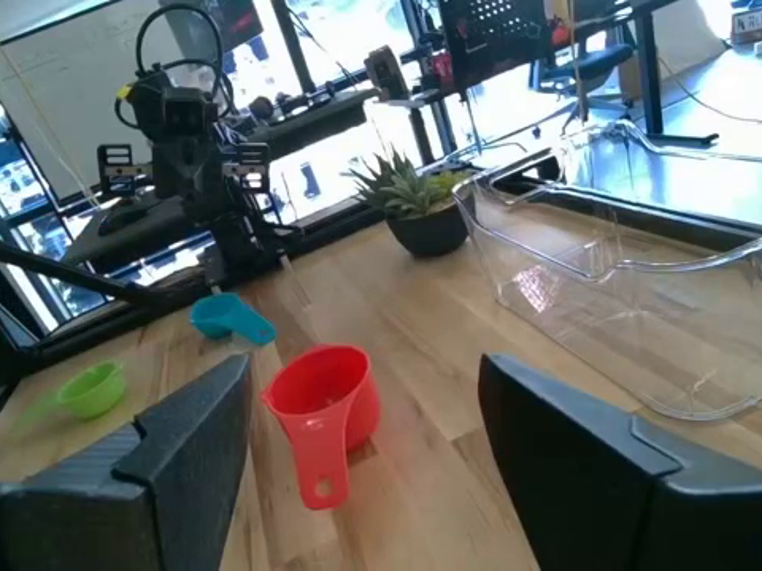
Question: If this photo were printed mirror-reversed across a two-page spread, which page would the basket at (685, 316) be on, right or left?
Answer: left

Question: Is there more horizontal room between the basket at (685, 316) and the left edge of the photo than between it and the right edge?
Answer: yes

